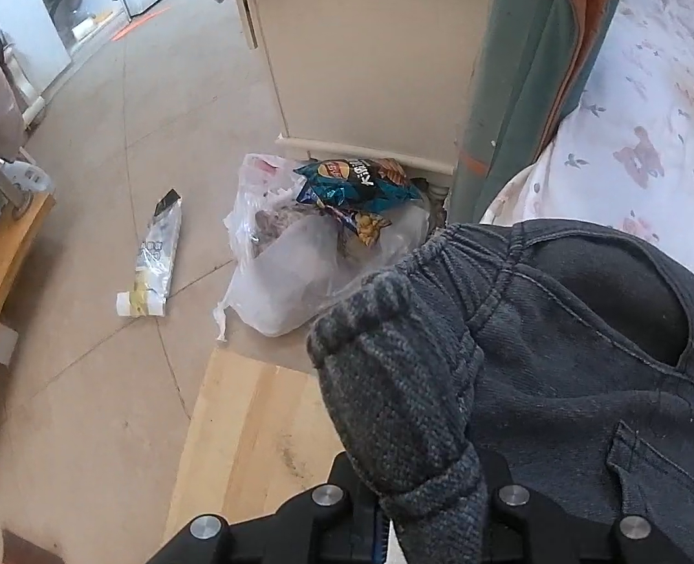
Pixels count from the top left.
Question: Compute the depth of the surface at (314, 463) in camera coordinates. Measure in cm. Format: JSON
Answer: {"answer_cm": 49.8}

Question: The surface at (187, 138) — depth in cm? Format: JSON
Answer: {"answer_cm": 99.7}

Question: how far away is the surface at (600, 25) from the camera in this shot
Measure in cm. Format: JSON
Answer: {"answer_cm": 18.7}

Question: how far away is the surface at (640, 290) from the camera in this shot
Measure in cm. Format: JSON
Answer: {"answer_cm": 14.5}

Question: Of the two, the surface at (242, 420) and the surface at (660, 139), which one is farther back? Format: JSON
Answer: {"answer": "surface at (242, 420)"}

